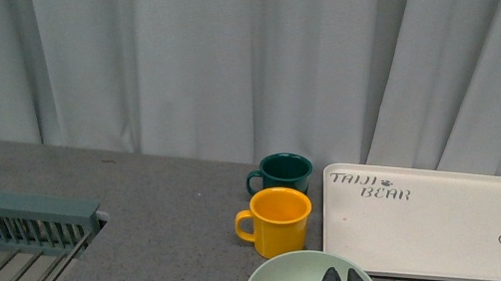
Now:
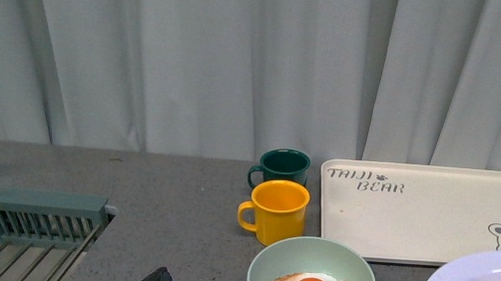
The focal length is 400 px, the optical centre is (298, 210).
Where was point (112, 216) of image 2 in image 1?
[103, 223]
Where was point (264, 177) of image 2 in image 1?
[264, 184]
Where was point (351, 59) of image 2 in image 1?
[357, 59]
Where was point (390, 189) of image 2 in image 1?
[396, 196]
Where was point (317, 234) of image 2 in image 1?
[319, 245]
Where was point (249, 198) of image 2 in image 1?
[247, 206]
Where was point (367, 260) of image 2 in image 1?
[372, 275]
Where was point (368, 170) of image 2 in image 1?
[373, 175]
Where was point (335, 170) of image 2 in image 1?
[338, 175]
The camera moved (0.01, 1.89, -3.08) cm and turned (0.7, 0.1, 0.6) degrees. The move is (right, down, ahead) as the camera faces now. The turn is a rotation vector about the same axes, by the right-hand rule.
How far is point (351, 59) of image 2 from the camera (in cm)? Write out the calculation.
In image 1: (357, 59)
Lens distortion: small
Without the rotation = (357, 59) rotated by (-0.7, -0.1, -0.6) degrees = (354, 64)
Disparity in y = 64 - 59 = 5 px, too small to triangulate
Depth ≈ 63.1 cm
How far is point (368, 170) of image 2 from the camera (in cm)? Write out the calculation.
In image 1: (373, 175)
Lens distortion: small
Without the rotation = (373, 175) rotated by (-0.7, -0.1, -0.6) degrees = (372, 179)
Disparity in y = 179 - 170 = 9 px, too small to triangulate
Depth ≈ 73.7 cm
